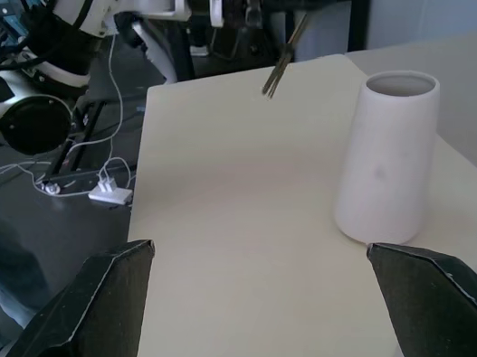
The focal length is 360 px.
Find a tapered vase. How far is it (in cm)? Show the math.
Location: (388, 159)
Endpoints: (347, 148), (431, 166)
Apparent size = √((431 - 347)² + (166 - 148)²) = 86 px
True size ≈ 6.9 cm
Distance from the camera = focal length · true size / apparent size = 360 · 6.9 / 86 = 28.9 cm
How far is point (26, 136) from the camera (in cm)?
35.6
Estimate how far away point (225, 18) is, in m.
0.32
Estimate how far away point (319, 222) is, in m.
0.36
